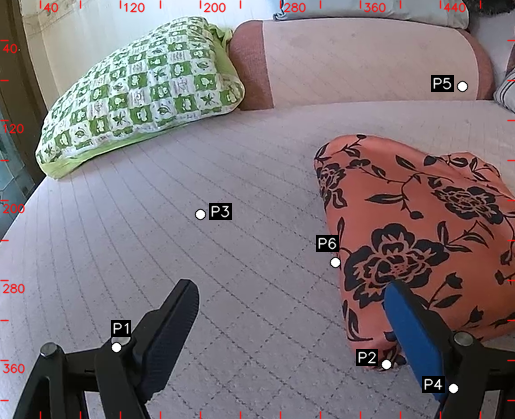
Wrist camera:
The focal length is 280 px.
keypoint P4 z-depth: 0.046 m
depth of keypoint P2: 0.157 m
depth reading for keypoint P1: 0.070 m
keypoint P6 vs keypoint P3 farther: keypoint P3
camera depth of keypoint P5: 0.577 m
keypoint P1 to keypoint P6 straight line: 0.250 m
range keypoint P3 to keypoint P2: 0.288 m
